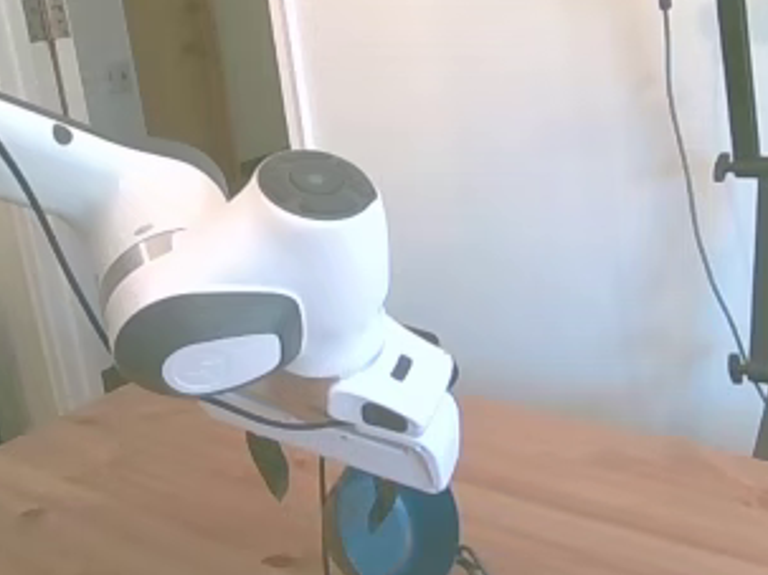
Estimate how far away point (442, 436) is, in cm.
67.2
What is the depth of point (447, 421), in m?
0.68
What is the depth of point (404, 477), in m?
0.71
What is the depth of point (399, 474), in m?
0.71
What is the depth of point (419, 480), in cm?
70.4
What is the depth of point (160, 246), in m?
0.58
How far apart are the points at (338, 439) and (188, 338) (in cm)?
19.7
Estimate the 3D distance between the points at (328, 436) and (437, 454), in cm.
8.8
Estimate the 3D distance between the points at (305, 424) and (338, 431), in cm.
2.6
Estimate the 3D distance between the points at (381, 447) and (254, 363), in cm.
15.5
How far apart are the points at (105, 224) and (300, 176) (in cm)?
13.2
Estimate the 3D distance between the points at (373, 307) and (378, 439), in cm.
12.7
